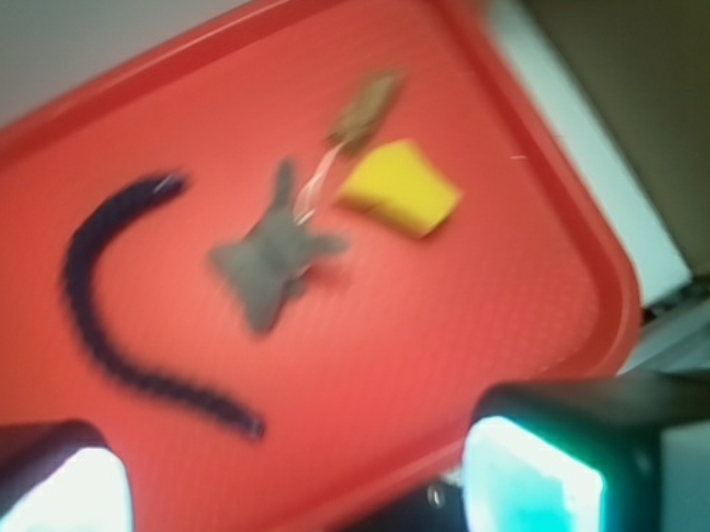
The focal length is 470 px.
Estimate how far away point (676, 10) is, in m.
0.208
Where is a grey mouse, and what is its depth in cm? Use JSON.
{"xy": [263, 266], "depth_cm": 26.2}
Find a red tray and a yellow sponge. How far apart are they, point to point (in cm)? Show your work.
Red tray: at (373, 369), depth ~ 26.8 cm
Yellow sponge: at (395, 185), depth ~ 26.1 cm
Difference across the image ~ 10.5 cm
Depth difference = 26.8 - 26.1 = 0.7 cm
Straight-line distance = sqrt(difference across the image**2 + depth difference**2) = sqrt(10.5**2 + 0.7**2) = 10.5 cm
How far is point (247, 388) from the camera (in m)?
0.271
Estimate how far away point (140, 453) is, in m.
0.269
